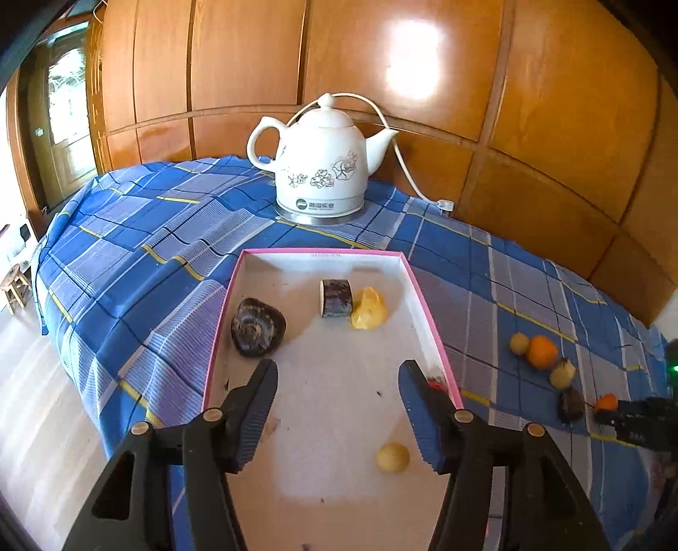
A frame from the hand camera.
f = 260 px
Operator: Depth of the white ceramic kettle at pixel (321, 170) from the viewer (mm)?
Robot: around 330mm
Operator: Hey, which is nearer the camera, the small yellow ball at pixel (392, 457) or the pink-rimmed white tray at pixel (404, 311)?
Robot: the small yellow ball
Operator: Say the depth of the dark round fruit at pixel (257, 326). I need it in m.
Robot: around 0.208m
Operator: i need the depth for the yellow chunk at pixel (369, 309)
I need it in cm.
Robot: around 23.6cm
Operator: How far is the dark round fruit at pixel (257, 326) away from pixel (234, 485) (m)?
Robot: around 0.130m
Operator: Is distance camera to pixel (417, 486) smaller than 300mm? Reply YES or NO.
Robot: YES
